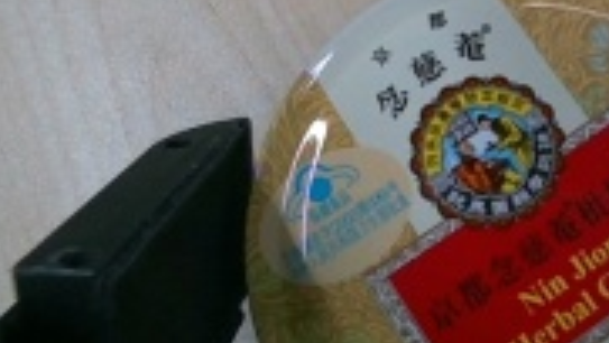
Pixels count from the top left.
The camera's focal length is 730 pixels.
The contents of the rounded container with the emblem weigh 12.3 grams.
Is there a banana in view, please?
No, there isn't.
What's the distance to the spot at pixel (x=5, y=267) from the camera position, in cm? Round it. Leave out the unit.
12
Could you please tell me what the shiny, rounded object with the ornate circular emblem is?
It is a tin of Nin Jiom herbal candy.
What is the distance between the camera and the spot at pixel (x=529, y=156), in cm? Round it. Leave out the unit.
7
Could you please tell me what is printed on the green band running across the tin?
The band is red, with Chinese and English text.
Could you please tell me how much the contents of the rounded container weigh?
The contents weigh 12.3 grams.
